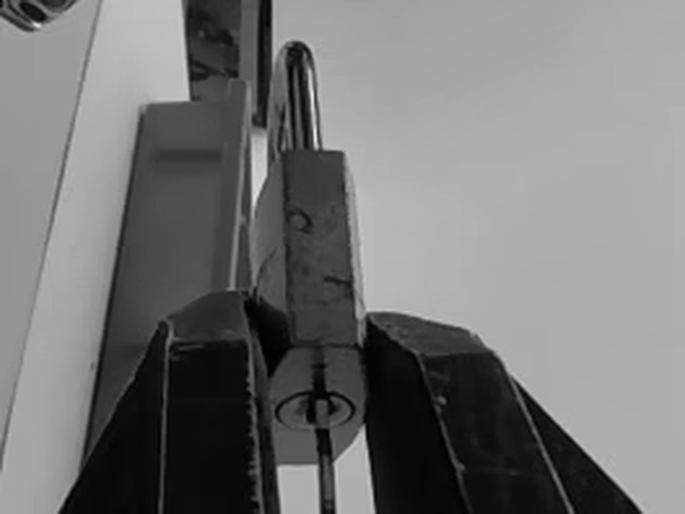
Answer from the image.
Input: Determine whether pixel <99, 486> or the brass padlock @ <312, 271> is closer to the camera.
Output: Pixel <99, 486>.
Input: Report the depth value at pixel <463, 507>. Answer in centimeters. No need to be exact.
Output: ~7 cm.
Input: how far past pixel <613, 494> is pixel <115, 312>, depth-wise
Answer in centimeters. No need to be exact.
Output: ~42 cm.
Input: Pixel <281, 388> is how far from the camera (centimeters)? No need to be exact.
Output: ~10 cm.
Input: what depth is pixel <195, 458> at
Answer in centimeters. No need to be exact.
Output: ~7 cm.
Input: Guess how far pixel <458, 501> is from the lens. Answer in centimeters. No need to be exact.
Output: ~7 cm.
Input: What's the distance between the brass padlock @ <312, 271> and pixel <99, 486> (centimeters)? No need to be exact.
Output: ~4 cm.
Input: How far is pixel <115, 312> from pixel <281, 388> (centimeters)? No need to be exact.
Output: ~41 cm.
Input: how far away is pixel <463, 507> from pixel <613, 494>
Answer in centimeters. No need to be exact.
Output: ~1 cm.
